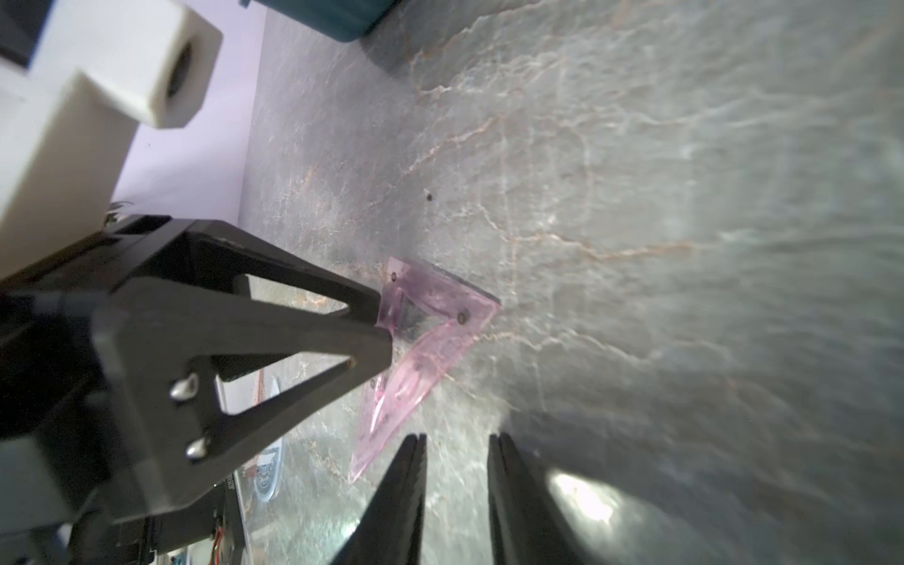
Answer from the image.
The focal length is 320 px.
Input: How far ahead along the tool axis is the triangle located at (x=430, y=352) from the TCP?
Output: 0.042 m.
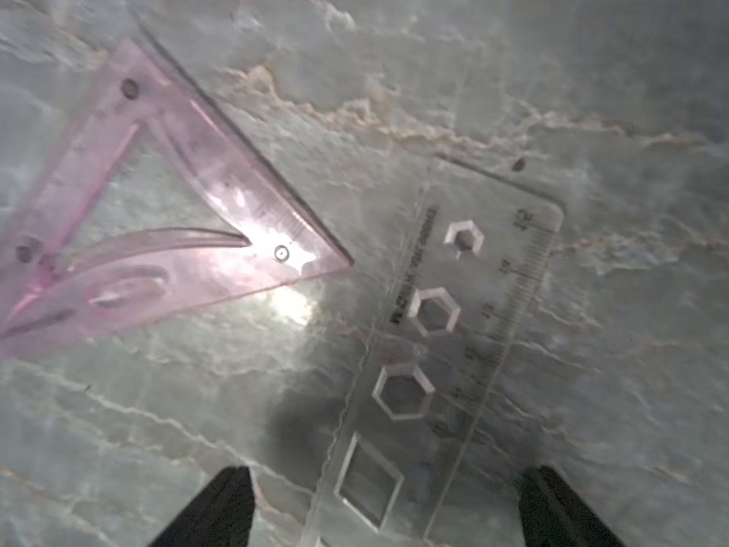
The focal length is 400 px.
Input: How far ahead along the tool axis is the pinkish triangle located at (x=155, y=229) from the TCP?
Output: 0.030 m.
